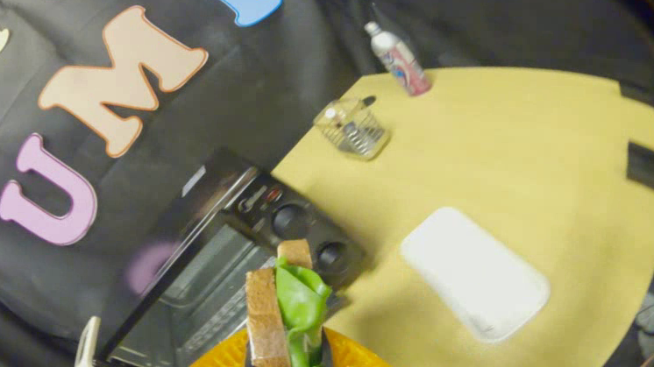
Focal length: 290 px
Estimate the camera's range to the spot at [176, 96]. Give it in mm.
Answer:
583 mm
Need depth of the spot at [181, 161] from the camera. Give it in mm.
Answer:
632 mm
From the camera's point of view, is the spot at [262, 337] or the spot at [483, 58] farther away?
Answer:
the spot at [483, 58]
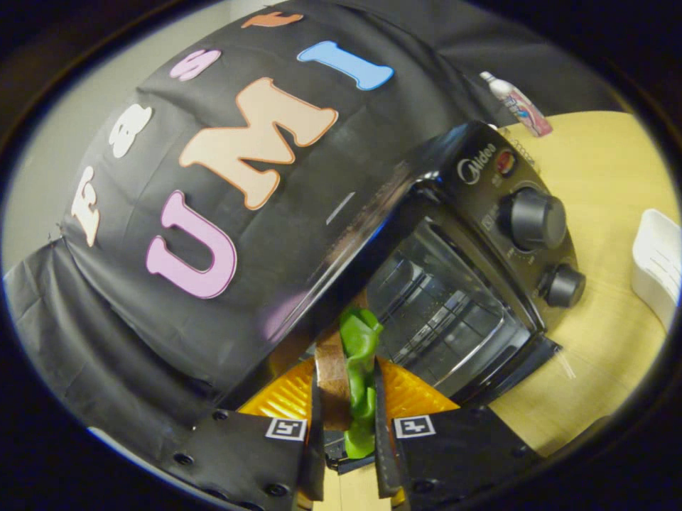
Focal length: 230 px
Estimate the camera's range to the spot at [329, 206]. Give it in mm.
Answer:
554 mm
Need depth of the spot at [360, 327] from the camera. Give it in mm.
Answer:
118 mm
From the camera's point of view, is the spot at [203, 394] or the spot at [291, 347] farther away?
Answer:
the spot at [203, 394]
